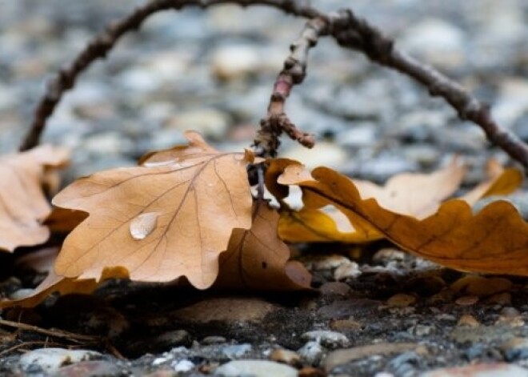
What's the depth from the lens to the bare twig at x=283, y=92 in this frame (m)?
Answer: Depth: 0.390 m.
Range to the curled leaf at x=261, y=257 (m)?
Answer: 0.366 m.
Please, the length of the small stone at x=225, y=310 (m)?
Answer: I'd put the small stone at x=225, y=310 at 0.028 m.
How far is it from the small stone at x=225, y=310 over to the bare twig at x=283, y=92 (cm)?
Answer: Straight line: 6.8 cm.
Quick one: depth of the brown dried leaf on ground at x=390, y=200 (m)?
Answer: Close to 0.457 m.
